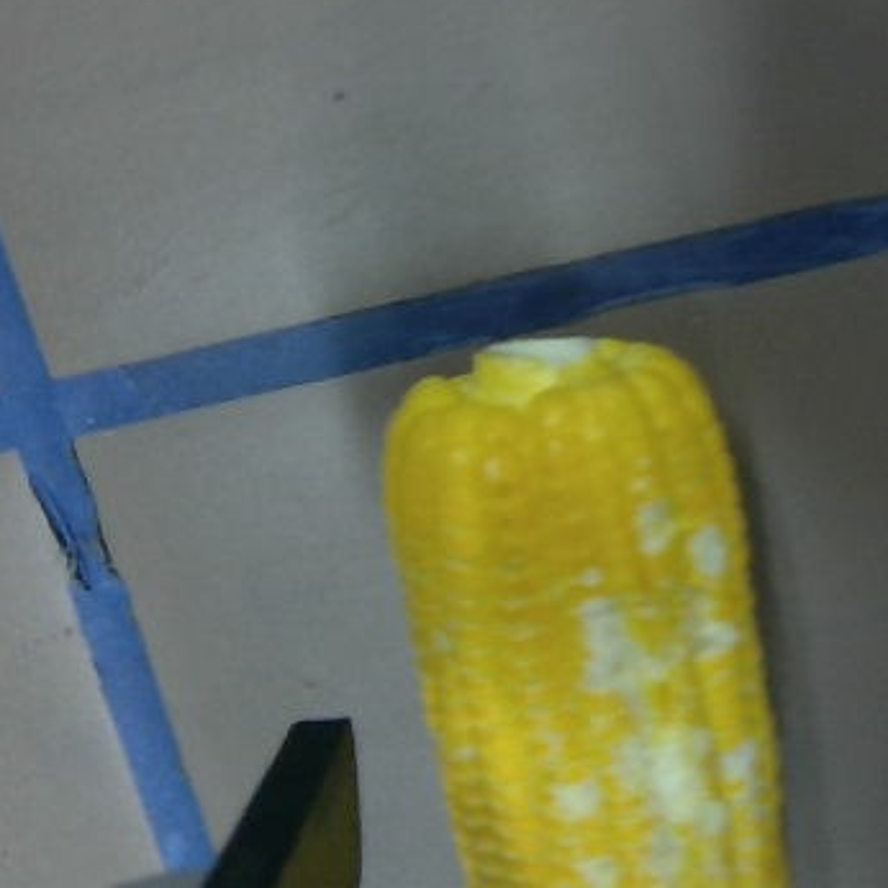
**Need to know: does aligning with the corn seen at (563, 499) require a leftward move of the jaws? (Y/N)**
Y

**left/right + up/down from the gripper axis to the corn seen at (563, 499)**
left: 2.0 cm, then up: 3.2 cm

